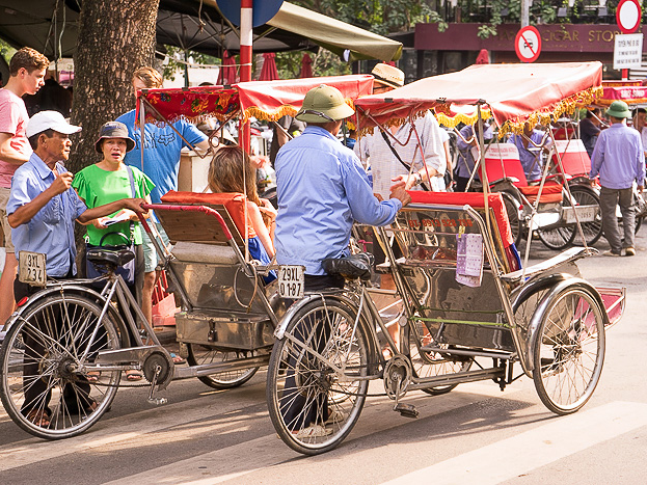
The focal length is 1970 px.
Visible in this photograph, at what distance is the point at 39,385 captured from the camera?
10972 mm

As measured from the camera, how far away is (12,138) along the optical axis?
47.9 ft

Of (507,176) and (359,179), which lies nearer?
(359,179)

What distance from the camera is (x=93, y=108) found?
657 inches

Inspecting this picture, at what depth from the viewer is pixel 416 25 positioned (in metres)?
60.3

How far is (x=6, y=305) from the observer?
46.9 feet

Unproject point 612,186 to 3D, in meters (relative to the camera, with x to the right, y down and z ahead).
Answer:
(3.88, -0.75, 26.39)

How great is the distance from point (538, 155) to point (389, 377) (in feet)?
51.4

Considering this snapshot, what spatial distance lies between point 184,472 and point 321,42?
15.7 metres

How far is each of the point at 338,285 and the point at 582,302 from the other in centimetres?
200

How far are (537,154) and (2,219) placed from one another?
41.7ft

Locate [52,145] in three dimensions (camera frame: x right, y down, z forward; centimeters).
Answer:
(-161, -57, 1168)

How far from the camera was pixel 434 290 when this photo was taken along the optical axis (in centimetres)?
1171

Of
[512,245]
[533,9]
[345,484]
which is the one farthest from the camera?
[533,9]

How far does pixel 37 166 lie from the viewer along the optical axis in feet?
38.4

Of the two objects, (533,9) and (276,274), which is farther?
(533,9)

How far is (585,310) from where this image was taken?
12.2 metres

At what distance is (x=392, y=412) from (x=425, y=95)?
1936mm

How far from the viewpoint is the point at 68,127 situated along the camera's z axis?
11.7 metres

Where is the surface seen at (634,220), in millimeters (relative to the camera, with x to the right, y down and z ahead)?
(4203, -295, 26611)

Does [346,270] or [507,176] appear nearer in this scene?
[346,270]

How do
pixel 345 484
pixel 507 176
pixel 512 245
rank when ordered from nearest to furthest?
pixel 345 484
pixel 512 245
pixel 507 176

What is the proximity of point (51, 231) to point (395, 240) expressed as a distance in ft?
8.04
